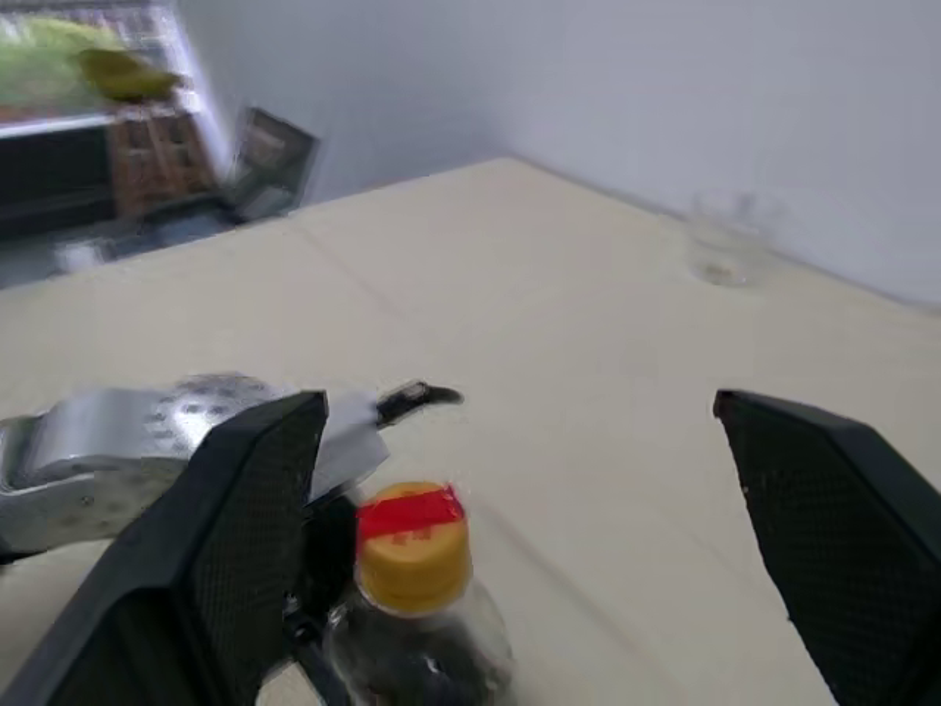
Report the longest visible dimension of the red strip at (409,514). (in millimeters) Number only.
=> 29
